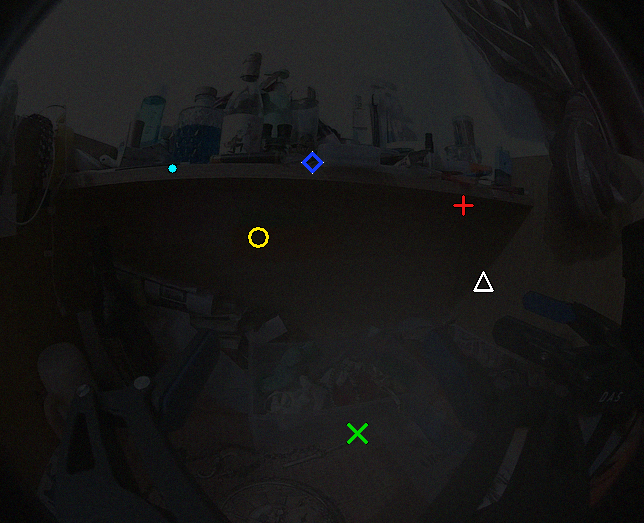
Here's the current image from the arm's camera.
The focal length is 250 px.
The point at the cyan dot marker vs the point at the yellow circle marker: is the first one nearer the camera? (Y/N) Y
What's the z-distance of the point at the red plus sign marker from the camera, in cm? The point at the red plus sign marker has a depth from the camera of 53.4cm.
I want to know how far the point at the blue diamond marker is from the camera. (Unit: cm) In camera coordinates, the point at the blue diamond marker has a depth of 25.0cm.
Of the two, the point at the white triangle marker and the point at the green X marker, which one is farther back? Seen from the camera, of the point at the white triangle marker and the point at the green X marker the further one is the point at the white triangle marker.
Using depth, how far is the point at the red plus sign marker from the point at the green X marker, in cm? A string stretched from the point at the red plus sign marker to the point at the green X marker would measure 54.3cm.
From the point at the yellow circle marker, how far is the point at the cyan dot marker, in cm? The point at the yellow circle marker and the point at the cyan dot marker sit about 25.9cm from each other.
